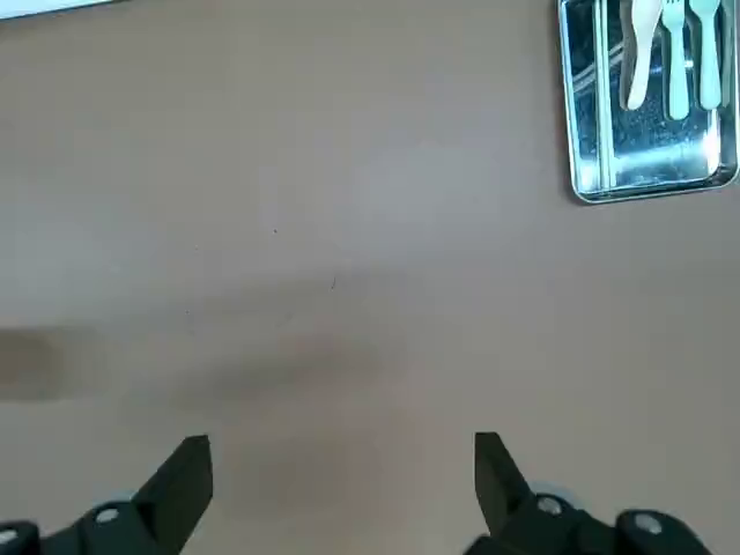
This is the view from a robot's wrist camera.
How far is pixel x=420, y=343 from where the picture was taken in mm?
Somewhere near 578 mm.
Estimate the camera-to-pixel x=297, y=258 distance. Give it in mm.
Depth: 568 mm.
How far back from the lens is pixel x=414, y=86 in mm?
That's 546 mm.
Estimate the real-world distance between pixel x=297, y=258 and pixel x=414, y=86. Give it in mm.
Just about 257 mm.
